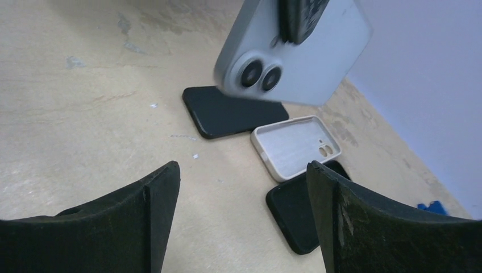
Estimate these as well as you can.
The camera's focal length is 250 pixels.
- the white phone case at pixel (295, 141) offset from the jaw tips along pointing direction (cm): 13
- forward gap from the jaw tips along the gripper's pointing direction to the black phone case at pixel (288, 204) (cm): 4
- the black phone case at pixel (288, 204) horizontal side vs hand: right
- the white phone case at pixel (295, 141) offset left or right of the fingertips (cm; count right as positive): +7
